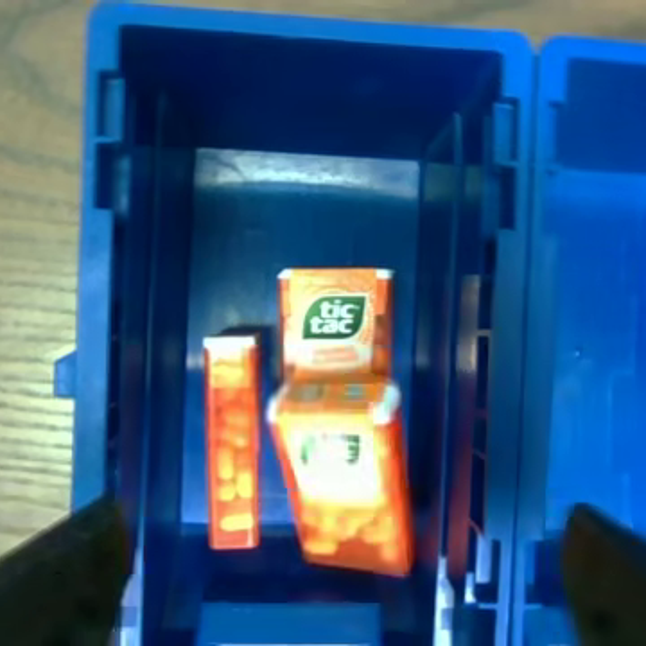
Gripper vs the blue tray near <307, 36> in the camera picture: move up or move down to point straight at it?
up
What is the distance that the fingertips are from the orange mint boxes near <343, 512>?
3.3 inches
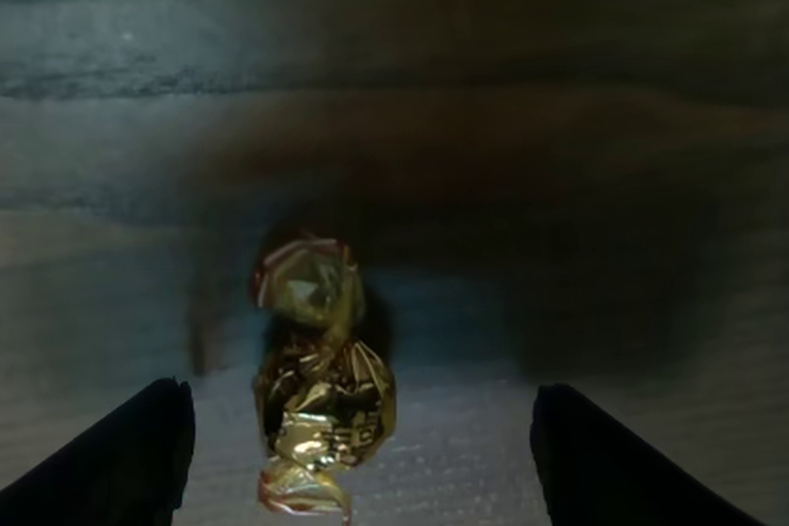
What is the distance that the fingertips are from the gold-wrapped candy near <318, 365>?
0.5 inches
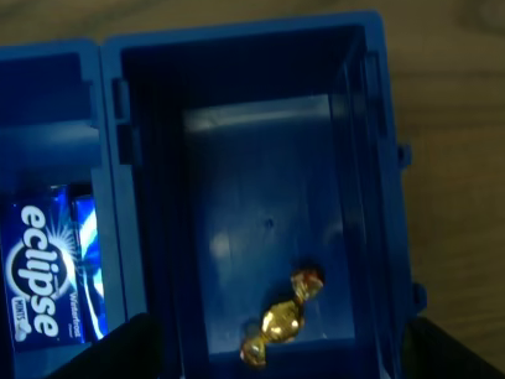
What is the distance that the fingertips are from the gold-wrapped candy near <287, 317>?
4.6 inches
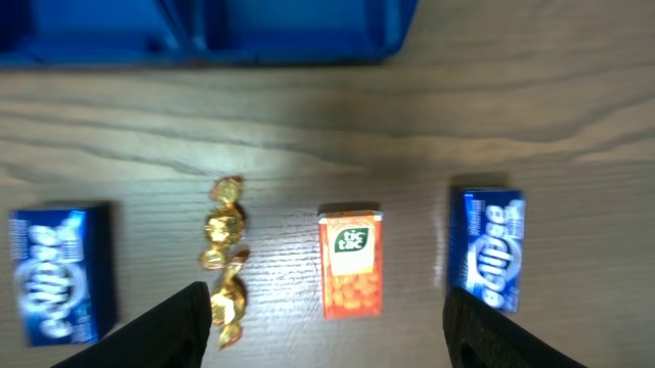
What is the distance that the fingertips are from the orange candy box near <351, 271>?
4.2 inches
